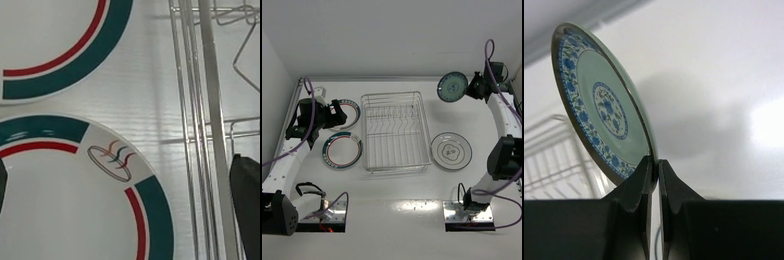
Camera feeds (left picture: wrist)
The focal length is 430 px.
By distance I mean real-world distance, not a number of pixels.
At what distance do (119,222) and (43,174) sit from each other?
7.1 centimetres

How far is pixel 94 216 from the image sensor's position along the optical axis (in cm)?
33.7

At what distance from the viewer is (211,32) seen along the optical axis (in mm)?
264

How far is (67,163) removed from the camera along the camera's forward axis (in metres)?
0.33

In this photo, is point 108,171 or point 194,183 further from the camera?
point 194,183

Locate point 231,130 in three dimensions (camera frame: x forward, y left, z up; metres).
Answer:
(0.366, -0.087, -0.001)

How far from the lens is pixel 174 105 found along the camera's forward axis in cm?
36.6

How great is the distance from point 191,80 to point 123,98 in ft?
0.19

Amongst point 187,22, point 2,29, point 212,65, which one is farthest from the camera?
point 187,22

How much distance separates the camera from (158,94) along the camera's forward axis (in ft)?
1.19

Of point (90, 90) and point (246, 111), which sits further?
point (246, 111)

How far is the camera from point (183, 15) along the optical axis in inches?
14.03

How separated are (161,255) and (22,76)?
0.18 m

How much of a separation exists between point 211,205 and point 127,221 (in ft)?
0.25

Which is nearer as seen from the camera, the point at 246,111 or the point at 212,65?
the point at 212,65

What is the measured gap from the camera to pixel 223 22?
0.38 m

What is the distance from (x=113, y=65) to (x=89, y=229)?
0.433 ft

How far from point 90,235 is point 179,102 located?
0.13 metres

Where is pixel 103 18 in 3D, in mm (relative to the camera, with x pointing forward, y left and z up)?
(340, 21, 90)

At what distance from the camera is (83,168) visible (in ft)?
1.10

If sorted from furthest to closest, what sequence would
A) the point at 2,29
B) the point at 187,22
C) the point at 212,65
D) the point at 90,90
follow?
1. the point at 187,22
2. the point at 90,90
3. the point at 2,29
4. the point at 212,65

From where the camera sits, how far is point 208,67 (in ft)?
0.88

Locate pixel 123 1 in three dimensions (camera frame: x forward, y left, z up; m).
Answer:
(0.343, 0.005, 0.105)
